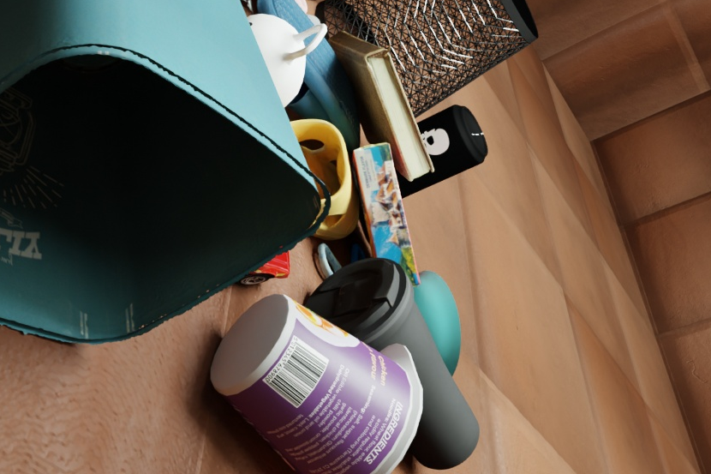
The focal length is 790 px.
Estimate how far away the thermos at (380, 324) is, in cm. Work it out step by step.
Opposite edges: (341, 268), (470, 454)
True size across the view ≈ 21.3 cm
Apparent size = sqrt((470 - 341)^2 + (454 - 268)^2) = 226 px
Depth = focal length * true size / apparent size = 790 * 21.3 / 226 = 74.5 cm
